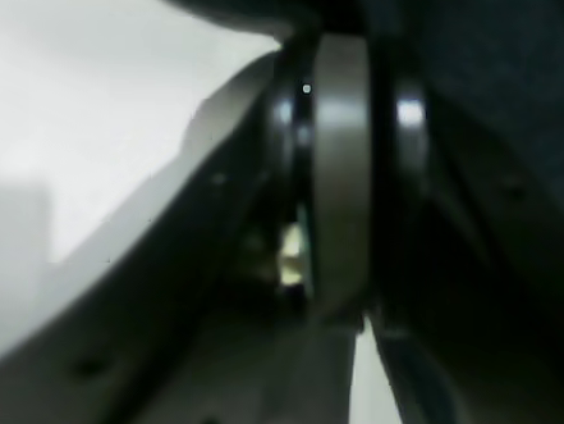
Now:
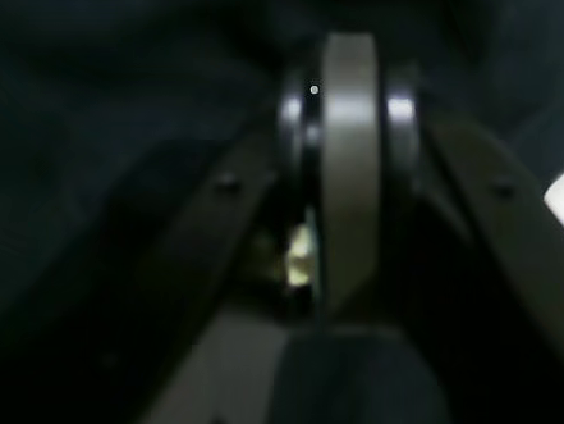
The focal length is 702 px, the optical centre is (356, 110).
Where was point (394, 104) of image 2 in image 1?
on the gripper
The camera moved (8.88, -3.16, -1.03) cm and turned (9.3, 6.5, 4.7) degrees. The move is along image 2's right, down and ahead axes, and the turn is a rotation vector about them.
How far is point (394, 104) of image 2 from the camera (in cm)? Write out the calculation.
Match in image 1: it moves with the camera, so can't triangulate
Depth: about 9.7 cm
